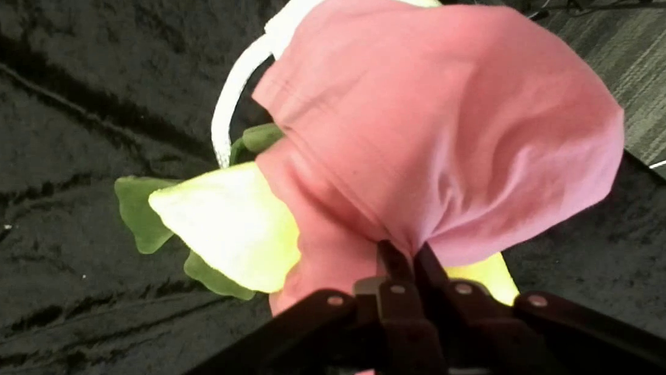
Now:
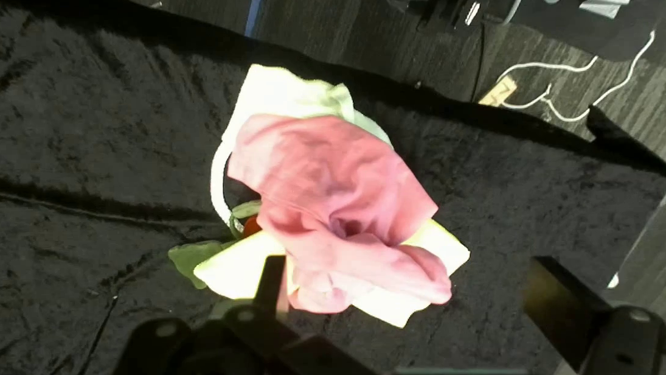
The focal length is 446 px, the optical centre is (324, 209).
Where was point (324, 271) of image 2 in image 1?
hidden
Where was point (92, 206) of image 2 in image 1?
[26, 70]
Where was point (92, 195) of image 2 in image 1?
[34, 53]
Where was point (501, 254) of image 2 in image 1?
hidden
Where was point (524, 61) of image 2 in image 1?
hidden
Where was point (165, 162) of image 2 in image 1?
[164, 42]
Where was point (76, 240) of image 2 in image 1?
out of view
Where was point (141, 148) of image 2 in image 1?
[137, 6]
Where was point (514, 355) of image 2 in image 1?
out of view
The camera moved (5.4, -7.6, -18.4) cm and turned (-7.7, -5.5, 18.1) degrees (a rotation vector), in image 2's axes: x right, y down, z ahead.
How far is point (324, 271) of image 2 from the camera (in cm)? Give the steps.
Match in image 1: hidden, so can't triangulate
Depth by eye ≈ 41.4 cm
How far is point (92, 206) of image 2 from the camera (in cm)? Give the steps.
Match in image 1: (26, 70)
Lens distortion: small
Corrected for the turn = (26, 70) rotated by (7.7, 5.5, -18.1) degrees = (38, 106)
Parallax in y = 106 - 206 = -100 px
Pixels from centre = 106 - 209 = -103 px
Depth = (focal length × move down - pixels from centre × move ahead) / parallax = (446 × (-7.6) - (-103) × (-18.4)) / (-100) = (-3389.6 - 1895.2) / (-100) = -5284.8 / (-100) = 52.8 cm
